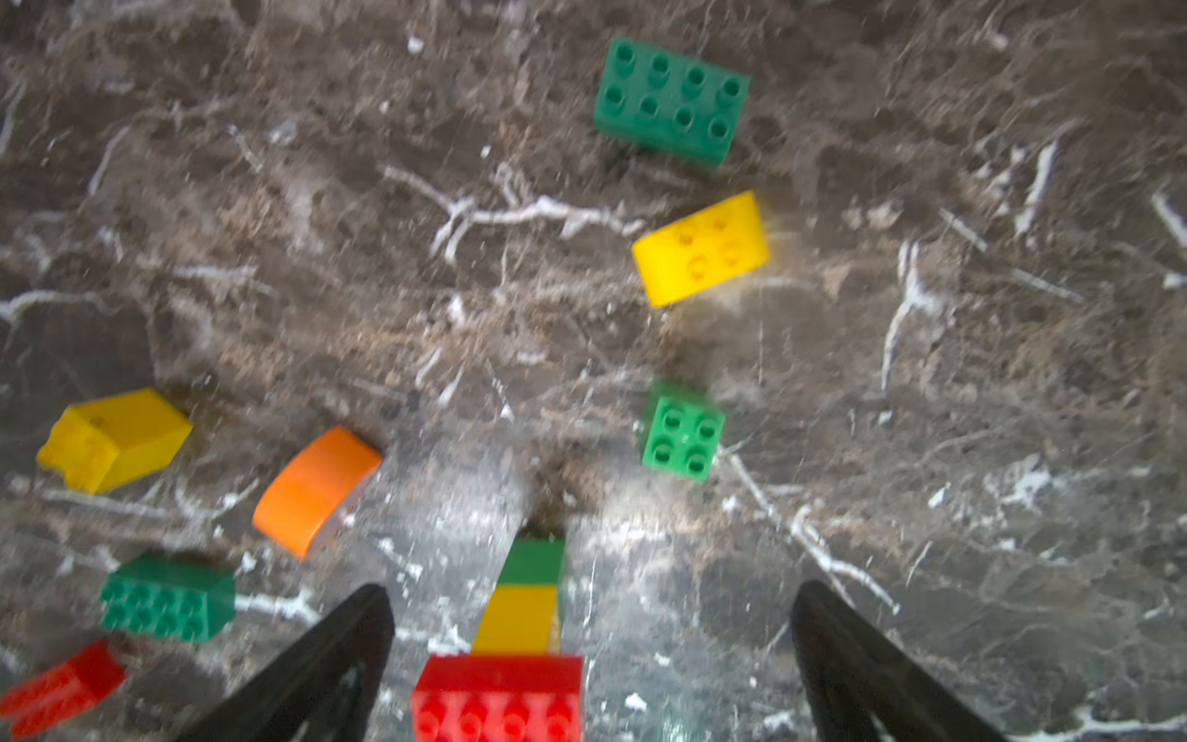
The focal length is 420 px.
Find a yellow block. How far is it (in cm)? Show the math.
Location: (706, 248)
Opposite edges: (641, 275), (761, 225)
Size in the image = √((761 - 641)² + (275 - 225)²) = 130 px
Real size ≈ 5.9 cm
Depth = focal length · real size / size in the image = 420 · 5.9 / 130 = 19.1 cm
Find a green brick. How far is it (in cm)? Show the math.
Location: (669, 99)
Opposite edges: (601, 81), (738, 123)
Size in the image = √((738 - 601)² + (123 - 81)²) = 143 px
Real size ≈ 6.3 cm
Depth = focal length · real size / size in the image = 420 · 6.3 / 143 = 18.5 cm
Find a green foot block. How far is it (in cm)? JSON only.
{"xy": [167, 598], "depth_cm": 24.3}
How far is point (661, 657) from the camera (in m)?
0.257
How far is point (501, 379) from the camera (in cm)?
23.1
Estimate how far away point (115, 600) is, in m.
0.245
